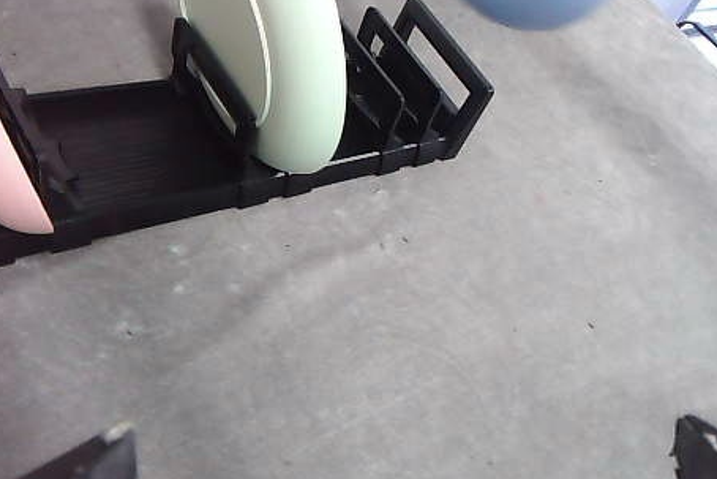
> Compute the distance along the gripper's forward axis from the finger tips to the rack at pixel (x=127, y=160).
about 0.381 meters
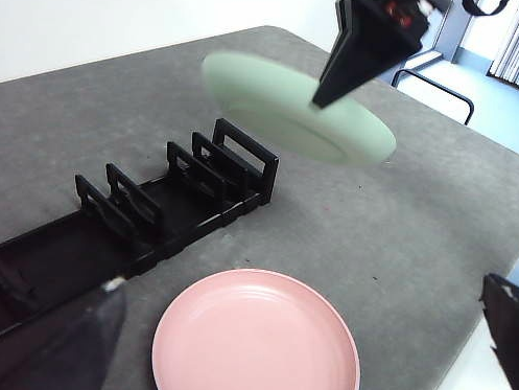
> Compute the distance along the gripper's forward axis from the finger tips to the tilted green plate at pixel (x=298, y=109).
about 0.302 meters
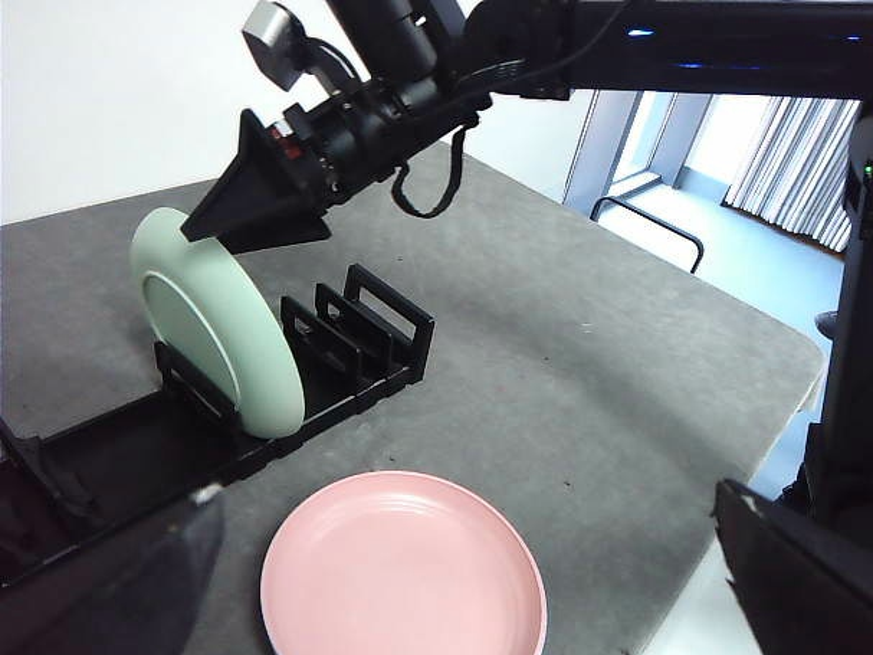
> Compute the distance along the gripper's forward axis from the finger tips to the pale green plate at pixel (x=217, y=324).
about 0.311 meters
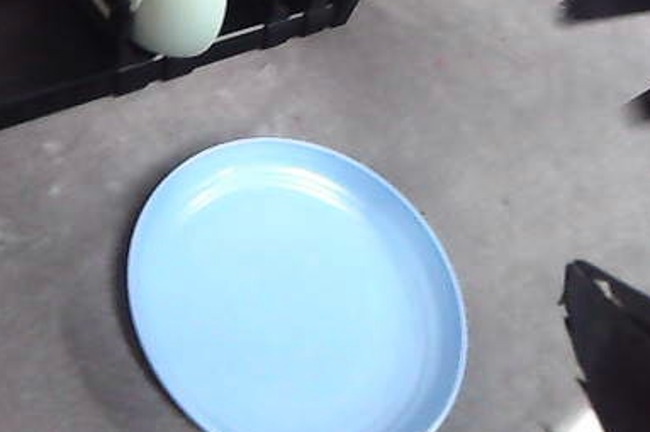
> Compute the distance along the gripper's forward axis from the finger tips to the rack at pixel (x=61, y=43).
about 0.386 meters
